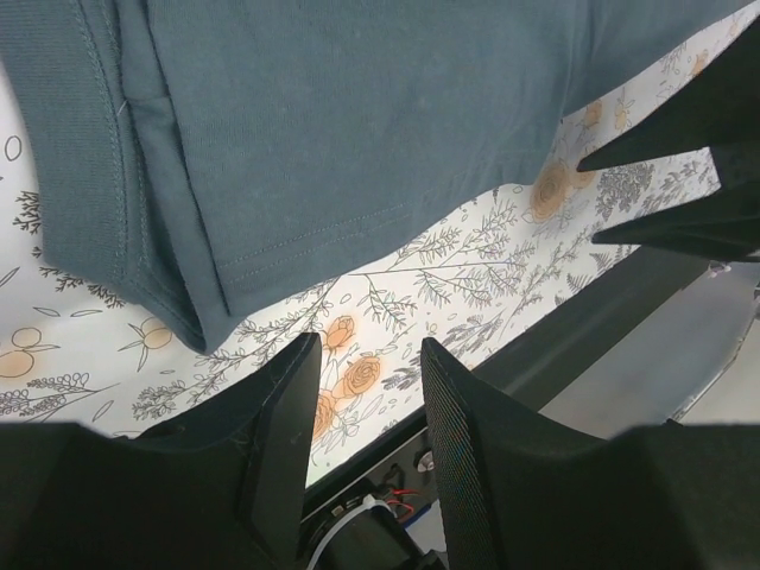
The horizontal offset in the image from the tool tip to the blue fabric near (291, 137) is 2.8cm to the left.
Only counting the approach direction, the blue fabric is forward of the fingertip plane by 6.9cm.
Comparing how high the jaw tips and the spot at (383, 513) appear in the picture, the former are higher.
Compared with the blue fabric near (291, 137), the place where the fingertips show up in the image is lower.
